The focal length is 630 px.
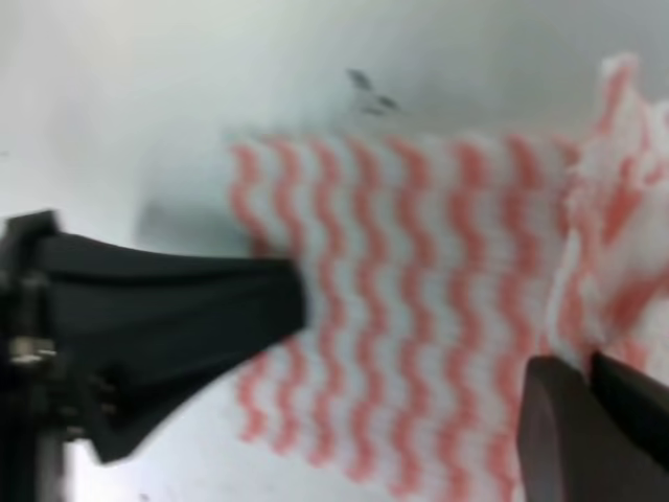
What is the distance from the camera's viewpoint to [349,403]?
199 mm

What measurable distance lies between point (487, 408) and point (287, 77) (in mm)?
117

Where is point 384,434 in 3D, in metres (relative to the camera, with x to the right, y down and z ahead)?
(0.018, 0.050, 0.194)

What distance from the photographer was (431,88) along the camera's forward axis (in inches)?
7.04

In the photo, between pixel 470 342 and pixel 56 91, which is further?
pixel 56 91

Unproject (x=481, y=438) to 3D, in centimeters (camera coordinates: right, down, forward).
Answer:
(4.4, 4.7, 17.9)

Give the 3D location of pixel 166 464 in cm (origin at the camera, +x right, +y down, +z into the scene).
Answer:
(-6.2, 7.7, 25.4)

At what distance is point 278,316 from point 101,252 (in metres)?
0.058

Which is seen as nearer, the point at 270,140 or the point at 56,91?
the point at 270,140

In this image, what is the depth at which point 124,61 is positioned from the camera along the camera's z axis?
23.6cm

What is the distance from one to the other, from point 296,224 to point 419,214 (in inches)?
1.71

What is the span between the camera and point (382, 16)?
183mm

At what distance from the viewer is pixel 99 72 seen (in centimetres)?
24.3

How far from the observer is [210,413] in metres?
0.238

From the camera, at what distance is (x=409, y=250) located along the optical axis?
184 mm

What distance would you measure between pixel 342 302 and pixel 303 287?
1.5 centimetres

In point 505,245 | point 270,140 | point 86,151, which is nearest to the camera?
point 505,245

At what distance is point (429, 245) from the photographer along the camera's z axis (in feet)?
0.591

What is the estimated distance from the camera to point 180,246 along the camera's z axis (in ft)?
0.772

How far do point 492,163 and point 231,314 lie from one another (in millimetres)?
86

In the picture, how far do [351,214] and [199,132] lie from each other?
6.8cm

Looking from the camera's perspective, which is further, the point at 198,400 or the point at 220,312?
the point at 198,400

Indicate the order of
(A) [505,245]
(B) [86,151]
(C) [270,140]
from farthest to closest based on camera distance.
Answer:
1. (B) [86,151]
2. (C) [270,140]
3. (A) [505,245]
